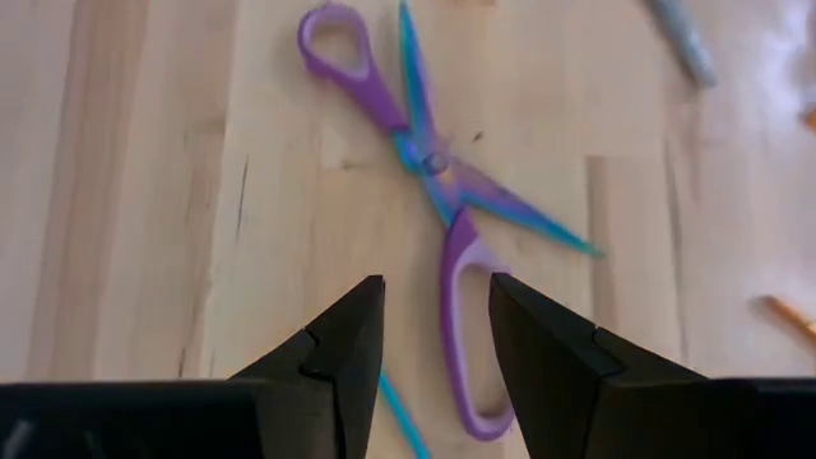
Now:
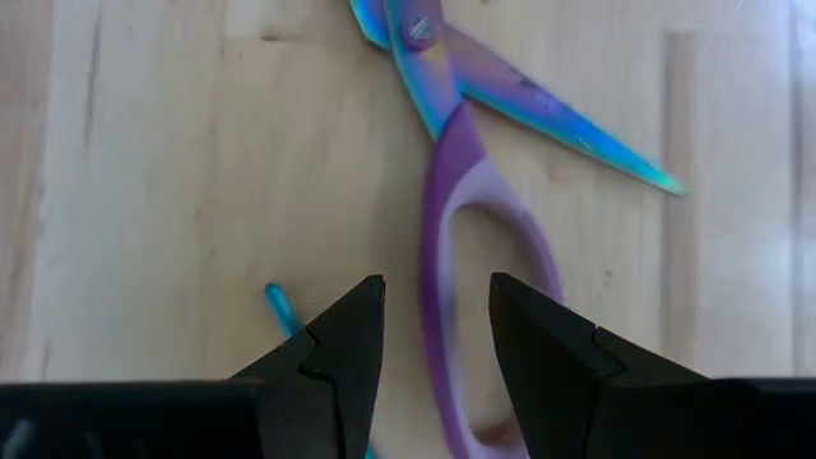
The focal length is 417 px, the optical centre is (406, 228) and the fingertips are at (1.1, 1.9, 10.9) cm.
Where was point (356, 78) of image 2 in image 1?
[398, 192]
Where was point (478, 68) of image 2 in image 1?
[473, 182]
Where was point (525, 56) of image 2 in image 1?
[502, 175]
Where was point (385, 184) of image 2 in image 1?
[417, 256]
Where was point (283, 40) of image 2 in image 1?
[354, 168]
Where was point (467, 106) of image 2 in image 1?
[467, 206]
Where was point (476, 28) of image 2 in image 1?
[471, 159]
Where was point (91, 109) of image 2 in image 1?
[240, 213]
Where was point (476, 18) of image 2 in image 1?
[471, 153]
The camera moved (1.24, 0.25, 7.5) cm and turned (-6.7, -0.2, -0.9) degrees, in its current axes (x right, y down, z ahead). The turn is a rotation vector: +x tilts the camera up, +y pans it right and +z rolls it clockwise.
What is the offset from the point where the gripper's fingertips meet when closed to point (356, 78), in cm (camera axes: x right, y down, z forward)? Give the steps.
Same point in image 1: (398, 192)
Lens distortion: small
Corrected for the turn = (398, 192) rotated by (6.7, 0.2, 0.9) degrees = (400, 142)
Parallax in y = 142 - 78 = 64 px
Pixels from centre = 142 - 228 = -86 px
Depth = (focal length * move down - pixels from centre * move ahead) / parallax = (417 * 0.25 - (-86) * 7.5) / 64 = (104.25 - (-645)) / 64 = 749.25 / 64 = 11.7 cm
Right of the camera = (x - centre x) * depth / focal length = (356 - 406) * 11.7 / 417 = -1.4 cm
Down from the camera = (y - centre y) * depth / focal length = (78 - 228) * 11.7 / 417 = -4.2 cm
From the fingertips = (right, down, depth) - fingertips = (-1.4, -4.2, 11.7) - (1.1, 1.9, 10.9) = (-2.5, -6.1, 0.8) cm
Is that point where the fingertips would close? no
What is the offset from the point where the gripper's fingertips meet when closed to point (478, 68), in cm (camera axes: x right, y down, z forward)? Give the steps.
Same point in image 1: (473, 182)
Lens distortion: small
Corrected for the turn = (473, 182) rotated by (6.7, 0.2, 0.9) degrees = (477, 133)
Parallax in y = 133 - 68 = 65 px
Pixels from centre = 133 - 228 = -95 px
Depth = (focal length * move down - pixels from centre * move ahead) / parallax = (417 * 0.25 - (-95) * 7.5) / 65 = (104.25 - (-712.5)) / 65 = 816.75 / 65 = 12.6 cm
Right of the camera = (x - centre x) * depth / focal length = (478 - 406) * 12.6 / 417 = 2.2 cm
Down from the camera = (y - centre y) * depth / focal length = (68 - 228) * 12.6 / 417 = -4.8 cm
From the fingertips = (right, down, depth) - fingertips = (2.2, -4.8, 12.6) - (1.1, 1.9, 10.9) = (1.1, -6.7, 1.7) cm
Is that point where the fingertips would close? no
